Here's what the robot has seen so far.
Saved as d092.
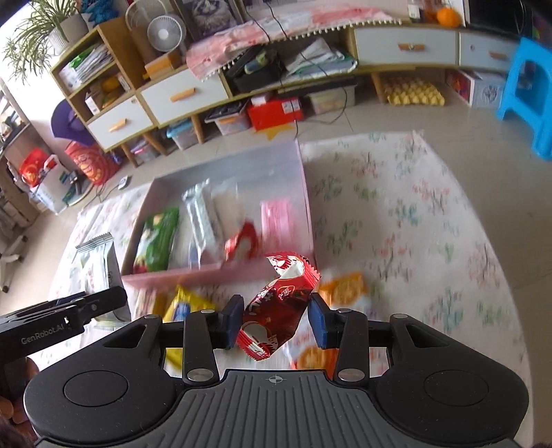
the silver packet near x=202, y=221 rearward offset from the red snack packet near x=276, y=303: 18 cm
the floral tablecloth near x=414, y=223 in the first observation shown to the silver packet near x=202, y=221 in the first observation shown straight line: 25 cm
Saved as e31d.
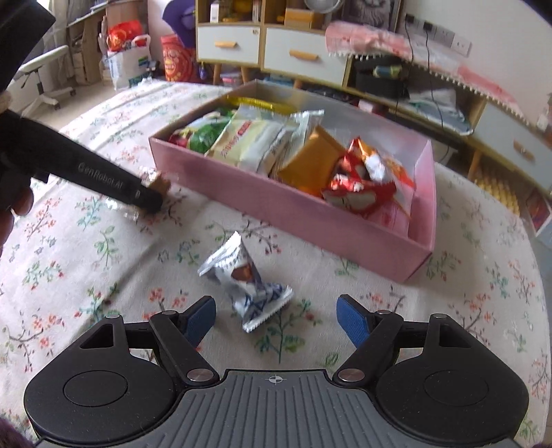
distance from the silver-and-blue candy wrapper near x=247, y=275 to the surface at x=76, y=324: 13 cm
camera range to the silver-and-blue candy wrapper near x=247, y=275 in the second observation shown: 15 cm
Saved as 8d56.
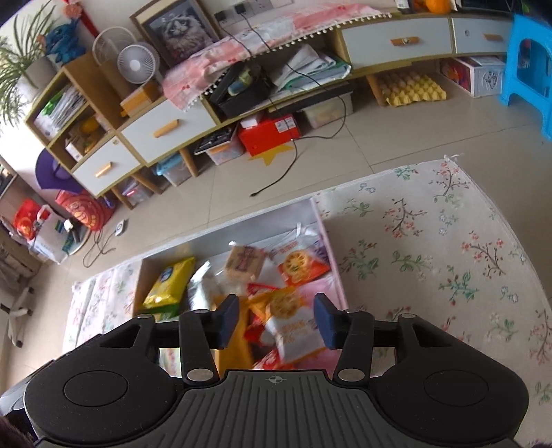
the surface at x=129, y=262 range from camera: 40 cm
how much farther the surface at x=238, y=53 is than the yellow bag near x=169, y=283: 39 cm
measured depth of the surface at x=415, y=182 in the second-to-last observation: 25 cm
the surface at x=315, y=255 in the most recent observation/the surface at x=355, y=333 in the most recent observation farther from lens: the surface at x=315, y=255 in the most recent observation
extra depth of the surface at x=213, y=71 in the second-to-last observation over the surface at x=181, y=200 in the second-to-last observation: 91 cm
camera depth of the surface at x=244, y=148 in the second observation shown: 20 cm
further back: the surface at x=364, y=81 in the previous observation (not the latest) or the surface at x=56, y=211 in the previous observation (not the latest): the surface at x=364, y=81 in the previous observation (not the latest)
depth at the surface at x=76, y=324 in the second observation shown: 13 cm
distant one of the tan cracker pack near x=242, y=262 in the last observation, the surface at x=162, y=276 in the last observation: the surface at x=162, y=276 in the last observation
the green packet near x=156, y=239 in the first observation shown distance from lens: 30 cm
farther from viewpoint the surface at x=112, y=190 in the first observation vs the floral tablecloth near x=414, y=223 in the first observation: the surface at x=112, y=190 in the first observation
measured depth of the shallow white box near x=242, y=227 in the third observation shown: 30 cm
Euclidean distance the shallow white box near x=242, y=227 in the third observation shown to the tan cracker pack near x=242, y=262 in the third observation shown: 5 cm
